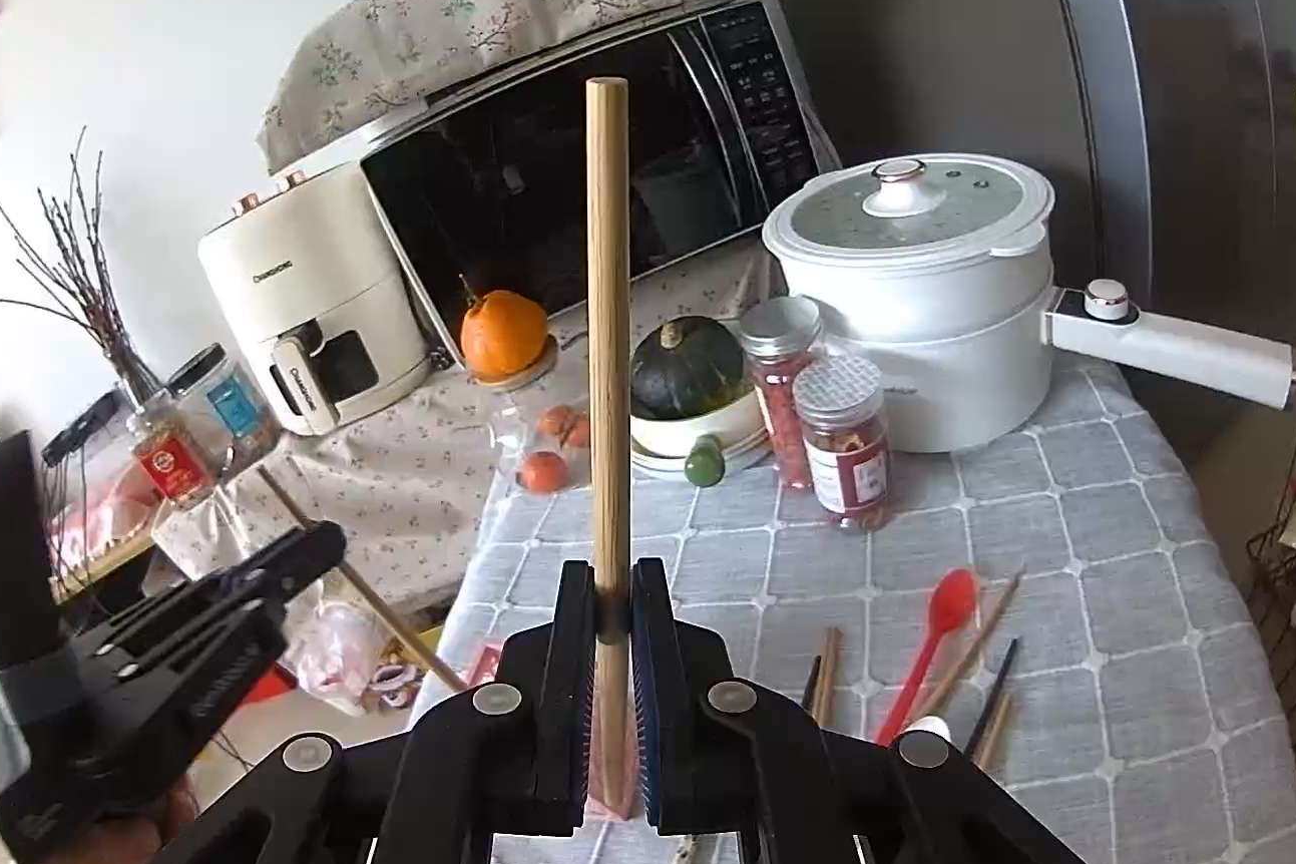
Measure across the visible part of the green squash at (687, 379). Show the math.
True span ~ 8.6 cm
Opposite edges: (677, 318), (694, 416)
Span in pixels = sqrt((694 - 677)**2 + (416 - 318)**2) = 99 px
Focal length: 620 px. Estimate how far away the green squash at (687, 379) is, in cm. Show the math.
Depth = focal length * true span / span in pixels = 620 * 8.6 / 99 = 53.9 cm
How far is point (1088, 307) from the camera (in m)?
0.33
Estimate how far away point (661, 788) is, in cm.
6.4
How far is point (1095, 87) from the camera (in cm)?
35.5
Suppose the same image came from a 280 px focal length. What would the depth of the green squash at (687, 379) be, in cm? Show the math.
Depth = focal length * true span / span in pixels = 280 * 8.6 / 99 = 24.3 cm
